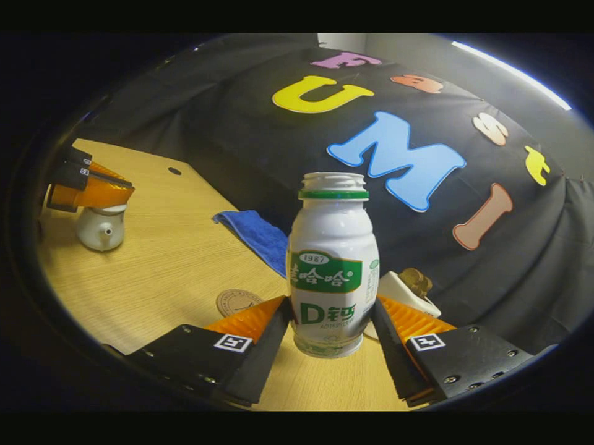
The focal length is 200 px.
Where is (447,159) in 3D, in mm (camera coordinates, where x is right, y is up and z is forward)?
(418, 224, 444)

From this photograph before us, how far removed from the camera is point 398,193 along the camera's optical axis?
491 mm

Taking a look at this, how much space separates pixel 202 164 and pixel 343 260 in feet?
2.591

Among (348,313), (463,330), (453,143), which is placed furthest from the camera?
(453,143)

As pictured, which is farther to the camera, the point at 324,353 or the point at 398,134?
the point at 398,134

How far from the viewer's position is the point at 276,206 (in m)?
0.612

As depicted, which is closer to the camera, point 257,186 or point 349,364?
point 349,364

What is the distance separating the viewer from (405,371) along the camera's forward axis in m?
0.052

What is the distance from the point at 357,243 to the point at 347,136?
1.776ft

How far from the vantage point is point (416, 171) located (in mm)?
475

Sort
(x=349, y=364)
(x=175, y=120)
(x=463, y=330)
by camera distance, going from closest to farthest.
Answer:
1. (x=463, y=330)
2. (x=349, y=364)
3. (x=175, y=120)

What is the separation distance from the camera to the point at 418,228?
0.471 metres

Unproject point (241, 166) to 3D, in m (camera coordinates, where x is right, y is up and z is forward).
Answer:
(-0.193, 0.219, 0.657)

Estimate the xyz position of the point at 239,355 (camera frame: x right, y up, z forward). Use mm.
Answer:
(-25, -57, 61)

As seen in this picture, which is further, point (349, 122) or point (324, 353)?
point (349, 122)

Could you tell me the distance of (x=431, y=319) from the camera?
0.274 ft

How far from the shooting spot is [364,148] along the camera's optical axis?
1.717 feet

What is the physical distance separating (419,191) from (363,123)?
0.278 metres

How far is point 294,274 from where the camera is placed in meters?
0.112

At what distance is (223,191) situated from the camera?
67.7cm

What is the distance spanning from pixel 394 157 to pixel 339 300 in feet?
1.737

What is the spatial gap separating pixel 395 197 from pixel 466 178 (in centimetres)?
24.1

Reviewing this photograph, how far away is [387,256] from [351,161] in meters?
0.314
